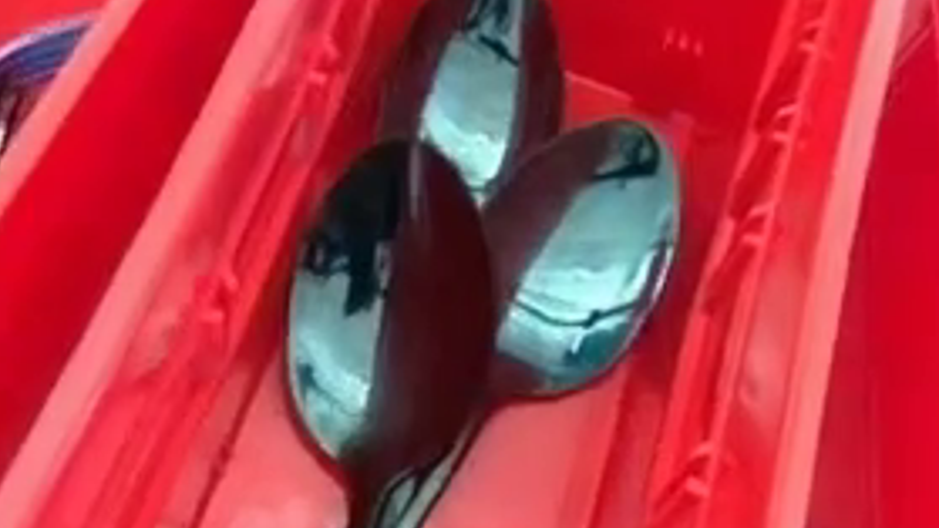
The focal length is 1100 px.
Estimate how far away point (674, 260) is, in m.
0.234
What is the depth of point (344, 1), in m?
0.185
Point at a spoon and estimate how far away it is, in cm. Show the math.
Position in the image: (388, 290)
Edges: (291, 334), (489, 346)
Apparent size = √((489 - 291)² + (346 - 334)²) = 198 px
True size ≈ 3.8 cm
Distance from the camera = focal length × true size / apparent size = 1100 × 3.8 / 198 = 21.1 cm
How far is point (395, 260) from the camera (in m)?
0.204
